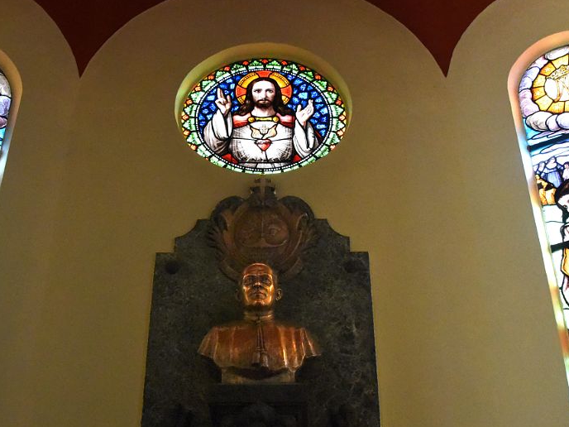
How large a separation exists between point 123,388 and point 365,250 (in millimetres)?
1851

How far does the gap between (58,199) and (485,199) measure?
301cm

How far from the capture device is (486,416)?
17.3ft

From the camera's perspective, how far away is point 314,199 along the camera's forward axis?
6316mm

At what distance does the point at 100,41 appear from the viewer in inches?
289

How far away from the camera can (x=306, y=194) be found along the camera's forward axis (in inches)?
250

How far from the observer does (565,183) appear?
6244 mm

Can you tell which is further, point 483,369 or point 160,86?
point 160,86

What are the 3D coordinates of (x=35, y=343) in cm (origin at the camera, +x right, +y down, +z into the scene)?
(-160, 83, 569)

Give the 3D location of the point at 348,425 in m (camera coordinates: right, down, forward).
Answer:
(0.38, 1.27, 5.26)

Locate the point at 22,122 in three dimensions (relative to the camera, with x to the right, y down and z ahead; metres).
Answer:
(-1.92, -0.66, 6.55)

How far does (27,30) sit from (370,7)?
2789 mm

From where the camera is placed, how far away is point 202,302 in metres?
5.84

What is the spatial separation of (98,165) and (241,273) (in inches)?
57.9

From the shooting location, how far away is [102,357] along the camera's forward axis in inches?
222

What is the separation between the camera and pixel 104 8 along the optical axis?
739 centimetres

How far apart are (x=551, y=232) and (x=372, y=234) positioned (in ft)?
3.97

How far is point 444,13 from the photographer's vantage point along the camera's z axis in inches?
287

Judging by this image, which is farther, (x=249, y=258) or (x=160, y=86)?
(x=160, y=86)

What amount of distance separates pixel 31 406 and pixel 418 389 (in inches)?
94.5
